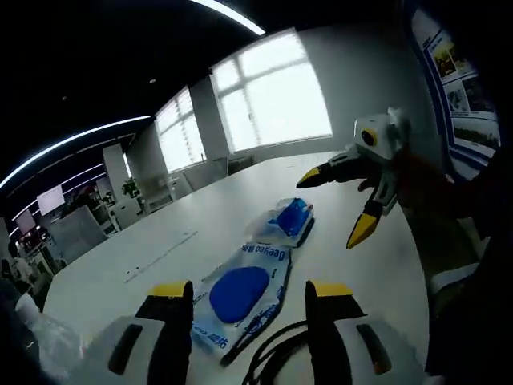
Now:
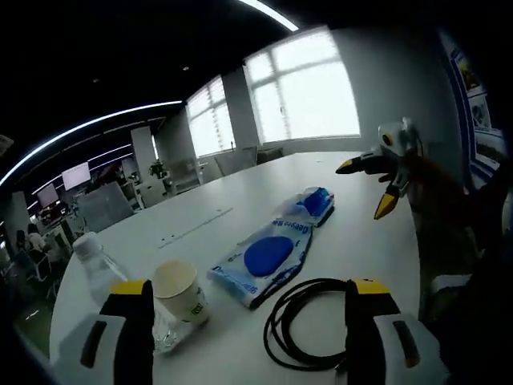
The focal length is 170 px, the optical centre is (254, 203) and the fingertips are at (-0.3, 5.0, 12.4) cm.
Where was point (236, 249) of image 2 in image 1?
[200, 286]
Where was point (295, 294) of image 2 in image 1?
[274, 348]
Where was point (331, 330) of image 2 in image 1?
out of view
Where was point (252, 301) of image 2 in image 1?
[222, 358]
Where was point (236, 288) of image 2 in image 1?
[202, 341]
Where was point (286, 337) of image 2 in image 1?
out of view
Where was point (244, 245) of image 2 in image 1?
[209, 281]
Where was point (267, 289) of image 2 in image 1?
[240, 341]
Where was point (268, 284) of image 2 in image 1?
[241, 334]
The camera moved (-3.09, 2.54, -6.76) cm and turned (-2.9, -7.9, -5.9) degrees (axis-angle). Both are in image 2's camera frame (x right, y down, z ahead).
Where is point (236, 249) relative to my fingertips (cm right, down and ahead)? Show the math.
Same point in image 1: (200, 286)
Lens distortion: too large to triangulate
Depth by eye ≈ 33.1 cm
Right of the camera ≈ -3.7 cm
Down from the camera ≈ 9.2 cm
Offset = (right, down, depth) - fingertips = (-3.7, 9.2, 33.1) - (-0.3, 5.0, 12.4) = (-3.4, 4.2, 20.7) cm
Between the fingers? no
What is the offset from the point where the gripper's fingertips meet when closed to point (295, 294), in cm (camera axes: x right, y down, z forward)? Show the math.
Same point in image 1: (274, 348)
Lens distortion: too large to triangulate
Depth by eye ≈ 20.5 cm
Right of the camera ≈ 5.6 cm
Down from the camera ≈ 12.6 cm
Offset = (right, down, depth) - fingertips = (5.6, 12.6, 20.5) - (-0.3, 5.0, 12.4) = (5.9, 7.6, 8.1) cm
Between the fingers? no
